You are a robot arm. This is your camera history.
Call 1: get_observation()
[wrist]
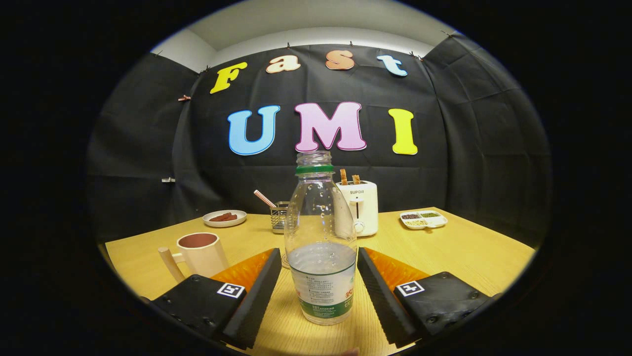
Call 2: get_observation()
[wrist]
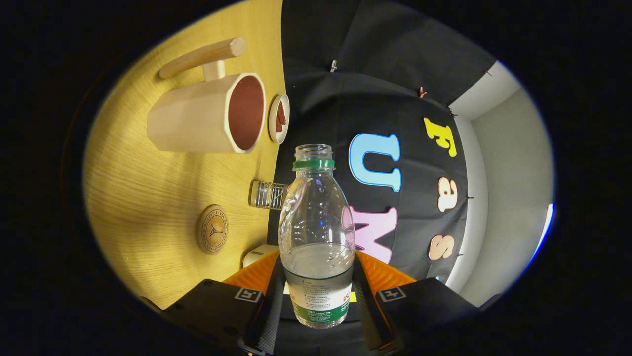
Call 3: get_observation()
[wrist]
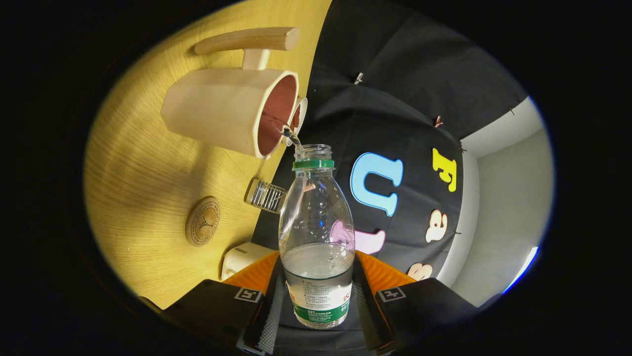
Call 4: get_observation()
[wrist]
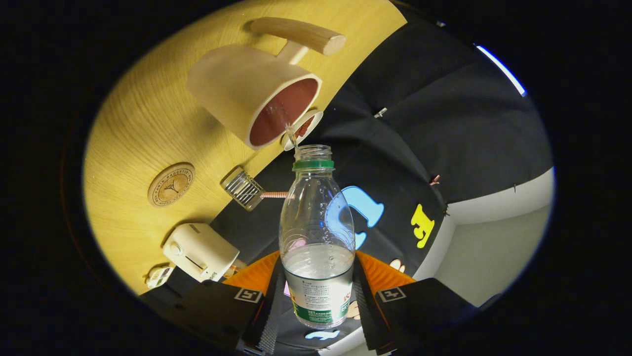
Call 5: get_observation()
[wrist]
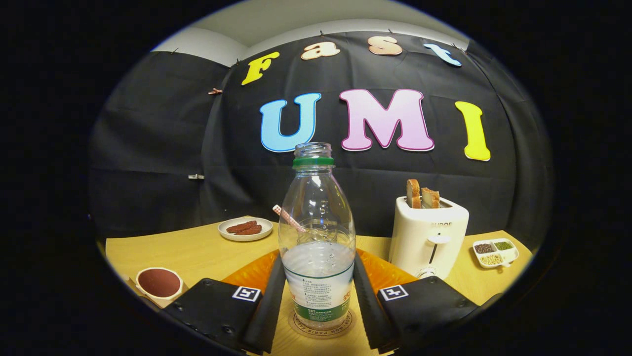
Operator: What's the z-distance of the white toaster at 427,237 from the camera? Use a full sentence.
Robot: From the lens, the white toaster at 427,237 is about 18.0 cm away.
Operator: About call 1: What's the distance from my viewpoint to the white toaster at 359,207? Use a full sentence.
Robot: Along the camera's viewing axis, the white toaster at 359,207 is 39.7 cm out.
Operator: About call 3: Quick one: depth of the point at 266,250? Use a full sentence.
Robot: Along the camera's viewing axis, the point at 266,250 is 37.8 cm out.
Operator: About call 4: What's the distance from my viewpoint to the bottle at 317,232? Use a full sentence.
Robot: The photo places the bottle at 317,232 at a depth of 10.4 cm.
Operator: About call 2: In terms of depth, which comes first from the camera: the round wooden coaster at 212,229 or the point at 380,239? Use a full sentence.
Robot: Between the round wooden coaster at 212,229 and the point at 380,239, the lens is nearest to the round wooden coaster at 212,229.
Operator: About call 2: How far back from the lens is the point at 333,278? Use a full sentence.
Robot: Relative to the camera, the point at 333,278 sits at a depth of 9.5 cm.
